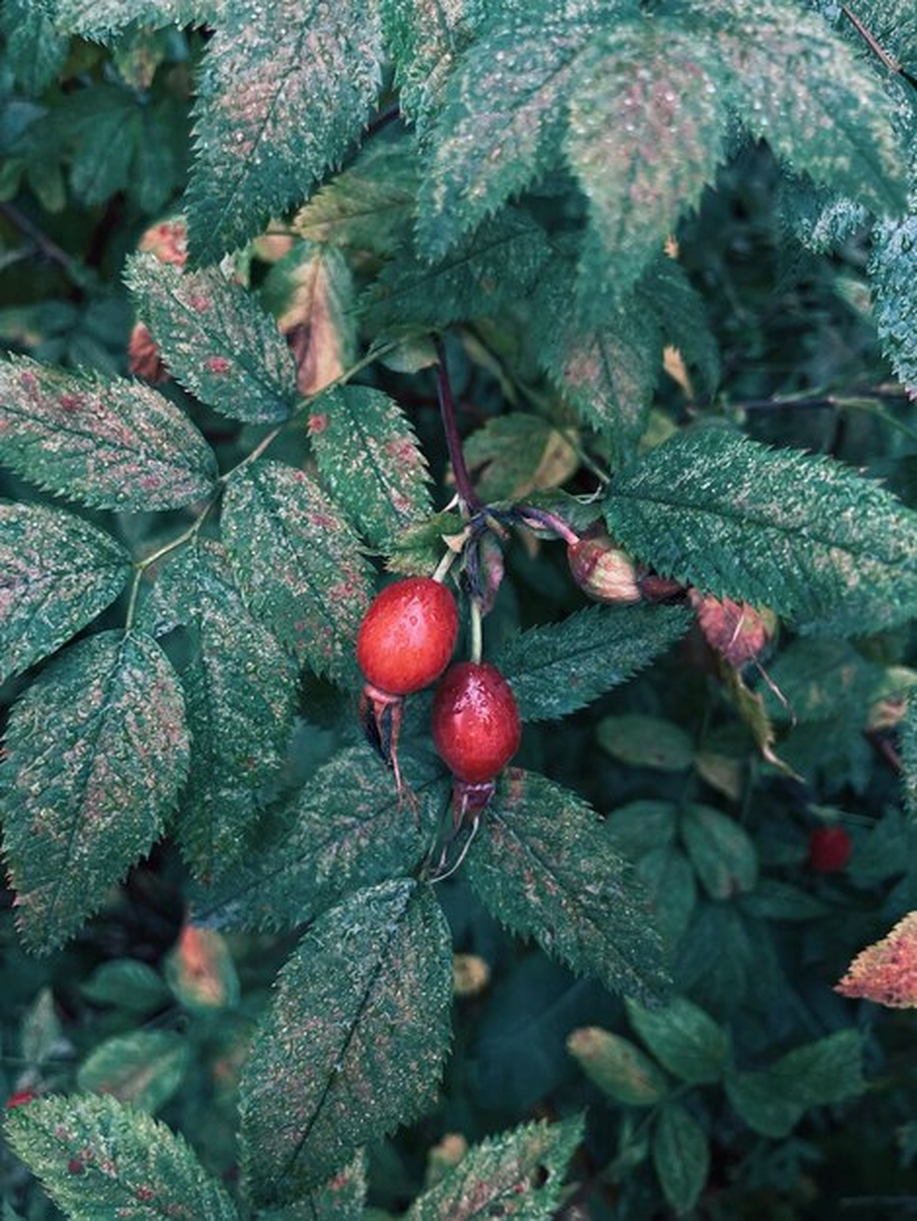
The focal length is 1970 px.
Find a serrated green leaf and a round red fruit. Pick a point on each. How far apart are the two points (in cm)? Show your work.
Serrated green leaf: at (223, 703), depth ≈ 29.3 cm
Round red fruit: at (475, 722), depth ≈ 28.4 cm
Difference in the image plane ≈ 3.7 cm
Depth difference = 29.3 - 28.4 = 0.9 cm
Distance = sqrt(difference in the image plane^2 + depth difference^2) = sqrt(3.7^2 + 0.9^2) = 3.8 cm
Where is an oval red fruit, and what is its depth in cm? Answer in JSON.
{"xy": [408, 636], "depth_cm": 27.8}
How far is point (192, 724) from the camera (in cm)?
29.4
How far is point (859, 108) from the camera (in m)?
0.26
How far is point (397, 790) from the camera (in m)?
0.31
